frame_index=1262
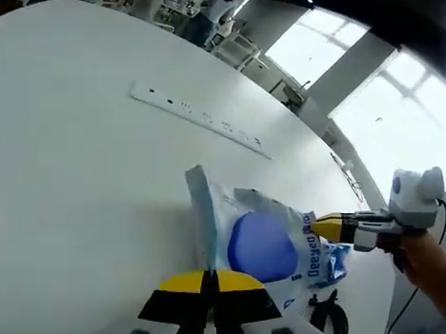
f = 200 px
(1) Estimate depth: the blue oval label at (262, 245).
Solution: The distance between the camera and the blue oval label at (262, 245) comes out to 169 mm.
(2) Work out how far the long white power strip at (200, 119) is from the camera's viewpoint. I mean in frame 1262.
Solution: Looking through the camera, the long white power strip at (200, 119) is about 311 mm away.
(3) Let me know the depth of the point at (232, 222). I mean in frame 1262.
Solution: The camera sees the point at (232, 222) at a depth of 160 mm.
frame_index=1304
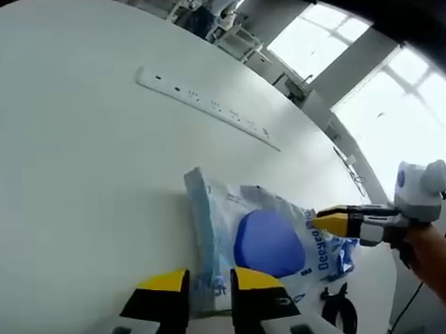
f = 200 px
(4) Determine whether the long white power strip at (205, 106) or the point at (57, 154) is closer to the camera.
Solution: In this photo, of the long white power strip at (205, 106) and the point at (57, 154), the one closer to the camera is the point at (57, 154).
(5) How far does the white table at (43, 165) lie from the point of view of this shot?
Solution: The camera is separated from the white table at (43, 165) by 96 mm.
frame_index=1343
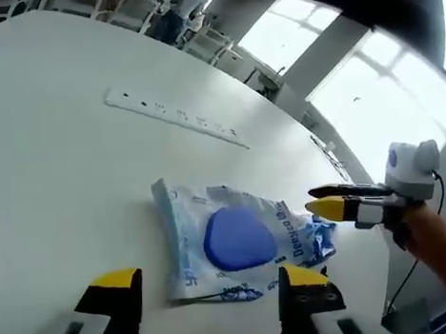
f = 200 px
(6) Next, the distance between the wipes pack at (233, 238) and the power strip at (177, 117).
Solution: Straight-line distance, the wipes pack at (233, 238) to the power strip at (177, 117): 216 mm.
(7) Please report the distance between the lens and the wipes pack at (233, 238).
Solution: The distance between the lens and the wipes pack at (233, 238) is 199 mm.
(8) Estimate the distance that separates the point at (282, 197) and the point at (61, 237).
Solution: The distance separating the point at (282, 197) and the point at (61, 237) is roughly 346 mm.
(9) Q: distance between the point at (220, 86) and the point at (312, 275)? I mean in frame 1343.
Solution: Straight-line distance, the point at (220, 86) to the point at (312, 275): 638 mm.
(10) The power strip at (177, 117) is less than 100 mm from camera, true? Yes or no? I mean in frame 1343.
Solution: No.
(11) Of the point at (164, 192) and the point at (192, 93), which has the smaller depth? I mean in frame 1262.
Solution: Between the point at (164, 192) and the point at (192, 93), the lens is nearest to the point at (164, 192).
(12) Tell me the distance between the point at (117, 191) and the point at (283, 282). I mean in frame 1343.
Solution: A straight line from the point at (117, 191) to the point at (283, 282) would be 153 mm long.
